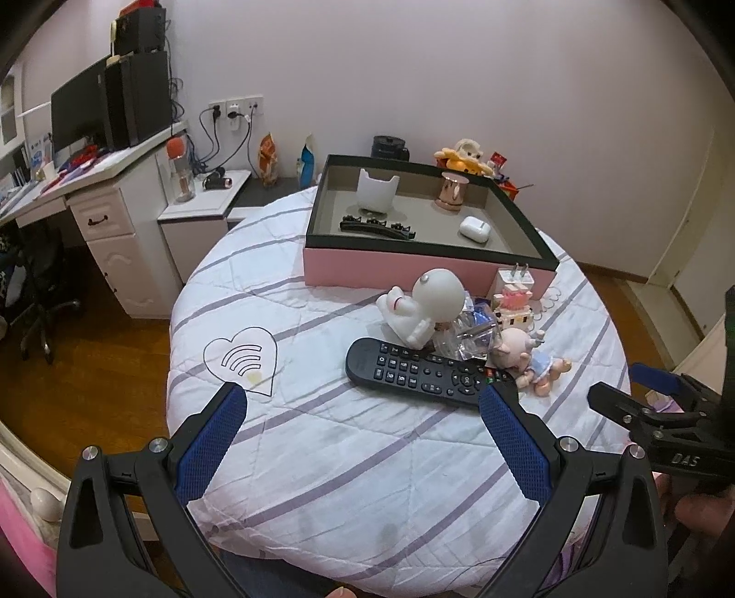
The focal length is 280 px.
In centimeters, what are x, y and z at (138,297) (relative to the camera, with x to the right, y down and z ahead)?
(-93.7, -2.2, 92.7)

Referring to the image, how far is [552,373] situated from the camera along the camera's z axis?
0.21m

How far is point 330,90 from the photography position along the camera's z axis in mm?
895

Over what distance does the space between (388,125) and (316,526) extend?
1.25 metres

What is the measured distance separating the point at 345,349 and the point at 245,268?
143mm

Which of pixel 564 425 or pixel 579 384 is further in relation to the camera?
pixel 579 384

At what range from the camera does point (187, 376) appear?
195mm

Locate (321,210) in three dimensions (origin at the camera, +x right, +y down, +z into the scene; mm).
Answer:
(-51, -118, 347)

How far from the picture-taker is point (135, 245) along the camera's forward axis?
0.74 metres

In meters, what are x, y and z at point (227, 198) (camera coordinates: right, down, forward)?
(-0.500, -0.392, 0.929)

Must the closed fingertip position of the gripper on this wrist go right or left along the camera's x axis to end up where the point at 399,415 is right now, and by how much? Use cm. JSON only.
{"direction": "right", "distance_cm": 2.9}

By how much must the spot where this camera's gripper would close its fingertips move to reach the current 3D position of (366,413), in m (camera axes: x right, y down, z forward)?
(0.005, 0.046, 0.065)

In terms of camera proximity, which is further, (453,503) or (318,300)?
(318,300)

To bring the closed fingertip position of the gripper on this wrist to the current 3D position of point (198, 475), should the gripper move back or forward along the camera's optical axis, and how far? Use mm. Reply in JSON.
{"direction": "back", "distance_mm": 66}

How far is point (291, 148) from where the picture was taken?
106.6cm

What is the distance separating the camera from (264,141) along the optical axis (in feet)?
3.11

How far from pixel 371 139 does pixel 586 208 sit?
1388 mm

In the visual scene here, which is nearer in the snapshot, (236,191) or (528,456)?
(528,456)

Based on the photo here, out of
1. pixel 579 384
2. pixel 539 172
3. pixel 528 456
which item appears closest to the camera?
pixel 528 456

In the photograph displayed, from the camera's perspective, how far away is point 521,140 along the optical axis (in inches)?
40.73

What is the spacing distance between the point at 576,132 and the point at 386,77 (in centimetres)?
102.7

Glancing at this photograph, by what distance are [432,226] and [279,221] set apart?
0.677 feet

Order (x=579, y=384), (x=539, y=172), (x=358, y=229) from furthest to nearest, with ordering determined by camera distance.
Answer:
(x=539, y=172), (x=358, y=229), (x=579, y=384)

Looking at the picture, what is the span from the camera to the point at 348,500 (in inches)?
5.92

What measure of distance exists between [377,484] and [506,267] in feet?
0.77

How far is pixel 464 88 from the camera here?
883 millimetres

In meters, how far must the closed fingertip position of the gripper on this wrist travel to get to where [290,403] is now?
0.09
